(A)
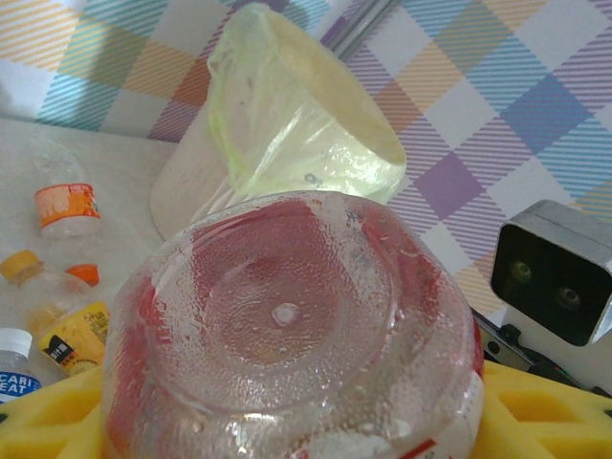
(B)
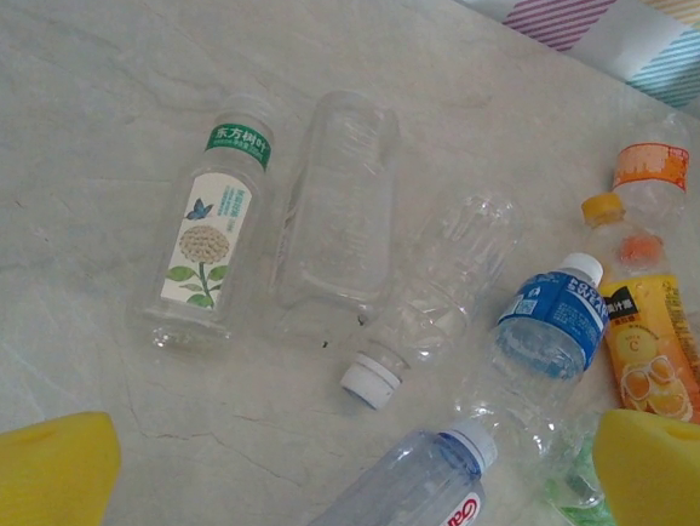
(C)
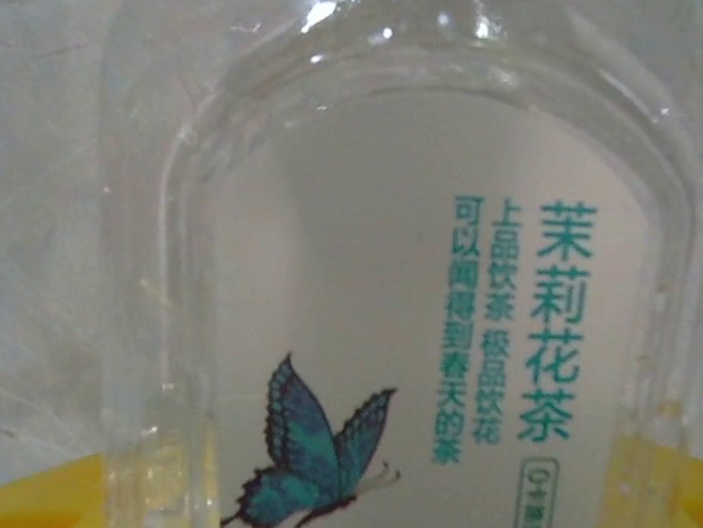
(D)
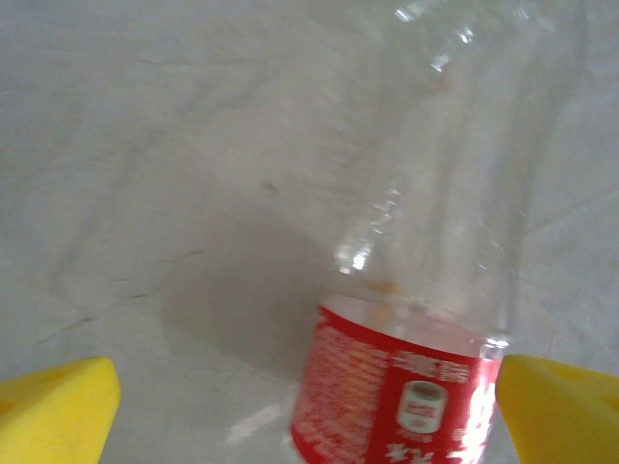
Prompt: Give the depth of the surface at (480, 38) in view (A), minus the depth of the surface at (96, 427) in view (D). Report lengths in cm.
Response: 52.4

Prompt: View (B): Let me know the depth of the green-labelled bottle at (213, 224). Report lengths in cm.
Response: 24.9

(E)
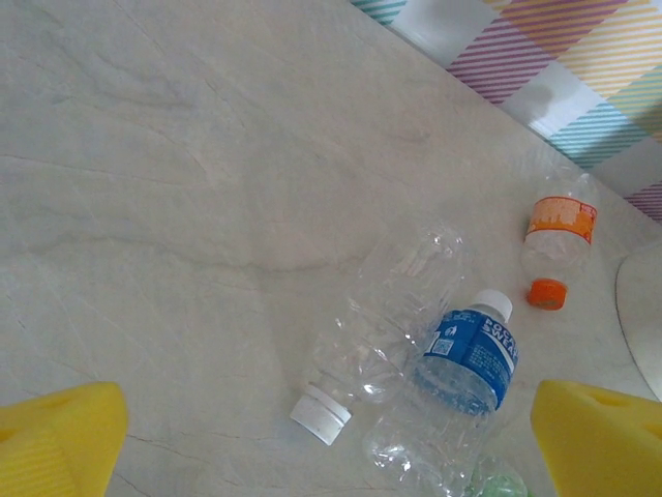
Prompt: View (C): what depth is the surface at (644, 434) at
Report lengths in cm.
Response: 11.6

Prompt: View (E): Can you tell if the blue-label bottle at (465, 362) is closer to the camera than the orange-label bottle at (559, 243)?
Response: Yep.

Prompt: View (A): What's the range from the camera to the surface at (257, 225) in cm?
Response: 8.3

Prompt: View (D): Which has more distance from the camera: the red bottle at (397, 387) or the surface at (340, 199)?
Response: surface at (340, 199)

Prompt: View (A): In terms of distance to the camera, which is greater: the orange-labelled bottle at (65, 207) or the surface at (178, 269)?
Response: orange-labelled bottle at (65, 207)

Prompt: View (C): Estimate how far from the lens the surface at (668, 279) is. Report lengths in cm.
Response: 10.9

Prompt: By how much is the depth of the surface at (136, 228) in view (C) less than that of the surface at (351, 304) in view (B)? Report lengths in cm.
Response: 13.5

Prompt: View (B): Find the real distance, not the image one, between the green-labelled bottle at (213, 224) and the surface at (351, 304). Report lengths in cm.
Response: 8.4

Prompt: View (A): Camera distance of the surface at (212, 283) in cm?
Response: 7.5

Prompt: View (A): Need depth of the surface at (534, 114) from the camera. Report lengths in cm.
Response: 57.7

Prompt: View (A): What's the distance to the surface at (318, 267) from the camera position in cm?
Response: 7.4

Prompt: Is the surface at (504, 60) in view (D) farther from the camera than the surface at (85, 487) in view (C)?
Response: Yep.

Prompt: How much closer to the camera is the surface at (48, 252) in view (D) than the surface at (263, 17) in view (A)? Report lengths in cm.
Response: 26.4

